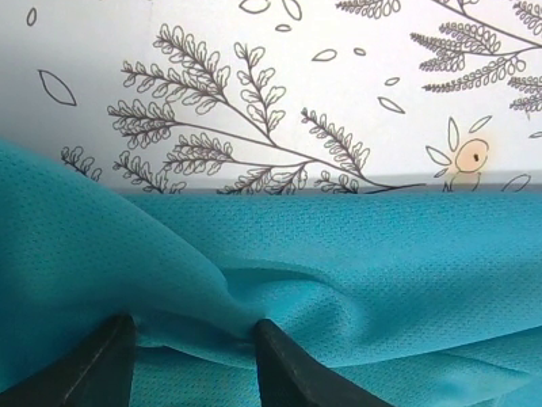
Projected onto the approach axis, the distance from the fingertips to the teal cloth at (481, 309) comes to 0.3 inches.
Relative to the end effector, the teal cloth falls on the right.
